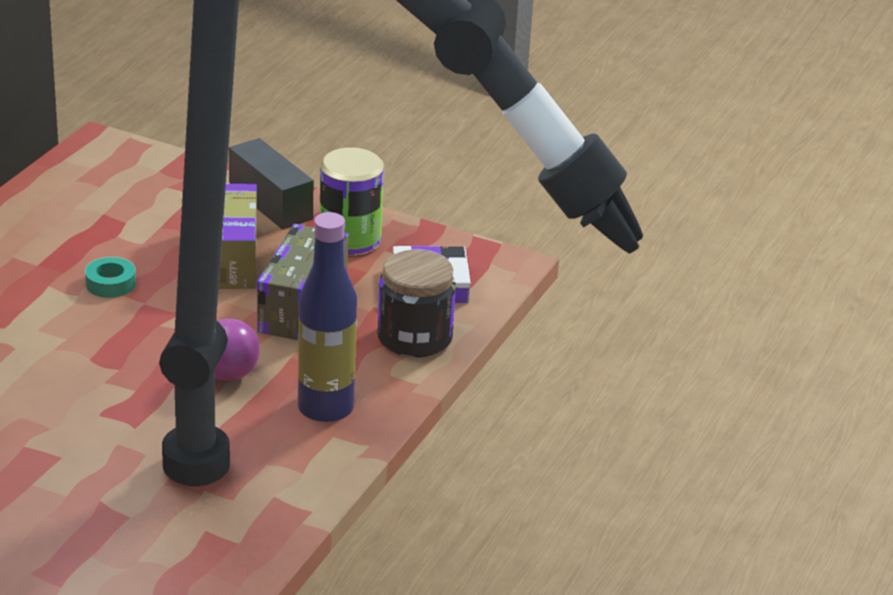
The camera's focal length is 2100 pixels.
Nearer to camera: the surface at [881, 577], or the jar at [416, 303]? -> the jar at [416, 303]
Looking at this photo, what's the depth of the bottle at [326, 328]? -> 2.15 metres
Can you measure the jar at [416, 303] to the bottle at [326, 328]? -> 0.16 metres
depth check: the surface at [395, 521] vs the can at [353, 195], which is farther -> the surface at [395, 521]
dist the surface at [395, 521] to the can at [353, 195]? -> 0.76 metres
